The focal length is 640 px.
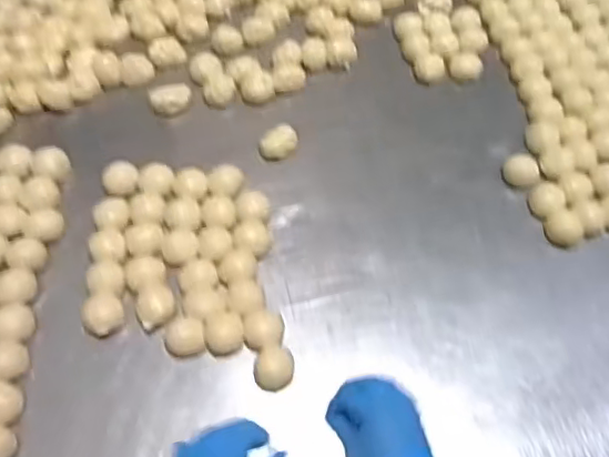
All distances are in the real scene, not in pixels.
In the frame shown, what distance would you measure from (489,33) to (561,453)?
0.603 metres

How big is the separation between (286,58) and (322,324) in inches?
15.49

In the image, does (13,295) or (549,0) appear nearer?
(13,295)

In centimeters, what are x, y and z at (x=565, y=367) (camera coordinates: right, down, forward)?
(28.6, 15.3, 68.2)

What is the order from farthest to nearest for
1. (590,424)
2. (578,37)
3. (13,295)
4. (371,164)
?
1. (578,37)
2. (371,164)
3. (13,295)
4. (590,424)

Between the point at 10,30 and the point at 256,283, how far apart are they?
0.513m

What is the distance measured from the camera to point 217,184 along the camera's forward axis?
2.632 ft

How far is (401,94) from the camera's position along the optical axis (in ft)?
2.908

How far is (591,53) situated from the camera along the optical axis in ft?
2.963

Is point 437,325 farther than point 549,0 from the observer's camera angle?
No

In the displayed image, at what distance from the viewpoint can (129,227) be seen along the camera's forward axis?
77.4 centimetres

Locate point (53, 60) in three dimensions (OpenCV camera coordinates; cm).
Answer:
(-34.7, -23.3, 91.5)

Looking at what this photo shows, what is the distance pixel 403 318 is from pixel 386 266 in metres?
0.069

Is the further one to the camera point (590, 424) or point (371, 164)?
point (371, 164)

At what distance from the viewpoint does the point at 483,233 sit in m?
0.770

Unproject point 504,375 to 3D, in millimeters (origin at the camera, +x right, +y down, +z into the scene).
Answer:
(219, 161, 686)

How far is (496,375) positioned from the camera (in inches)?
27.04

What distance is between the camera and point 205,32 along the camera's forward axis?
93.8cm

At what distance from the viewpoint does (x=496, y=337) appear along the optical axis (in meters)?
0.705

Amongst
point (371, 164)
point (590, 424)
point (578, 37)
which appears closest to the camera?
point (590, 424)

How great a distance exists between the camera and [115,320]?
0.720 meters

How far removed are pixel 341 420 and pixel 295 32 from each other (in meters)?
0.584

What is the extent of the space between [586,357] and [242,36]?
2.086ft
